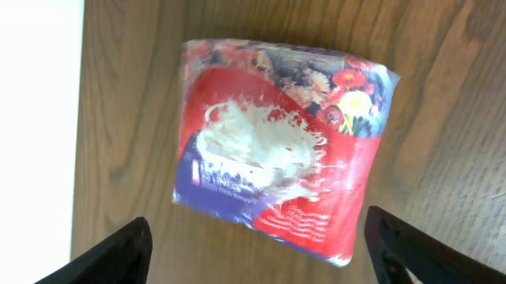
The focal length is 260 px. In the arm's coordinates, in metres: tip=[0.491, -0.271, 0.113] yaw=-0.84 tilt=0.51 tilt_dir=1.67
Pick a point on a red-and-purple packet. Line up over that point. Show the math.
Red-and-purple packet: pixel (287, 102)
Where the gripper would land: (292, 190)
Error right in the picture ≈ -0.004 m
Error up in the picture ≈ 0.049 m
Picture right, in the arm's axes = (cos(yaw), sin(yaw)) = (cos(-0.84), sin(-0.84)) = (0.667, -0.745)
Picture up, in the arm's axes = (-sin(yaw), cos(yaw)) = (0.745, 0.667)
Move = error right × picture right + error up × picture up = -0.004 × (0.667, -0.745) + 0.049 × (0.745, 0.667) = (0.034, 0.036) m
New position = tip + move = (0.491, -0.271) + (0.034, 0.036) = (0.525, -0.235) m
Distance to move = √(0.034² + 0.036²) = 0.050 m
Lined up before the move (within 0.02 m)? 0.050 ≥ 0.02, so no
